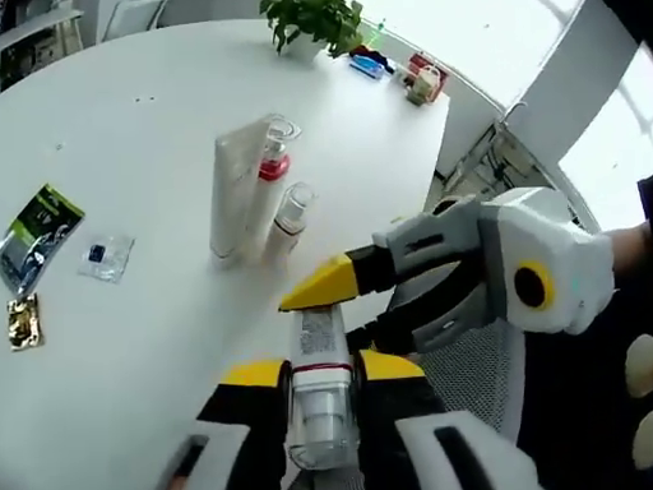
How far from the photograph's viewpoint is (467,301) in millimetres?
154

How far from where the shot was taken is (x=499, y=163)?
181.3cm

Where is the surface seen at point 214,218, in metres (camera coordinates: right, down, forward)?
(-0.102, -0.023, 0.231)

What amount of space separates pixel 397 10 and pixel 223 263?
2.454m

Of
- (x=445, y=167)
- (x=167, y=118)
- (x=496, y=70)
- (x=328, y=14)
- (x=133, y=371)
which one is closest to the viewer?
(x=133, y=371)

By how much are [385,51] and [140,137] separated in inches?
88.66

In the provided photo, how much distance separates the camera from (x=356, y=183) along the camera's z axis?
0.496 meters

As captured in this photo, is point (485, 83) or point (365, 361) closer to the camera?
point (365, 361)

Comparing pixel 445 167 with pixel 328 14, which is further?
pixel 445 167

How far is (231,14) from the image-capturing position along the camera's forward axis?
1936mm

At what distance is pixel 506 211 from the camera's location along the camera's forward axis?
11.6cm

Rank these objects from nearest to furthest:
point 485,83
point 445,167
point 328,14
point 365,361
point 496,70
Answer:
point 365,361 → point 328,14 → point 496,70 → point 485,83 → point 445,167

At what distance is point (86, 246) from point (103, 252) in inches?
1.20

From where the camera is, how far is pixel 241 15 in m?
1.926

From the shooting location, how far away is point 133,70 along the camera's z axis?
17.84 inches

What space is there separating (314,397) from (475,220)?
0.420ft

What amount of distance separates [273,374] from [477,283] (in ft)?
0.449

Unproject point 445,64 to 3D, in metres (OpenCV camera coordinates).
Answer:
(1.011, -1.476, 1.703)

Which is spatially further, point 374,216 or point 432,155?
point 432,155

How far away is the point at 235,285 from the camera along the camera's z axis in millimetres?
301

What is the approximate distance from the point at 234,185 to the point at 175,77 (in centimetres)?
55.5

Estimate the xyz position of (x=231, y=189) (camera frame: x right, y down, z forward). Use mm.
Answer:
(-75, -43, 200)

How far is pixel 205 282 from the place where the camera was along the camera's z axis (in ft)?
0.943
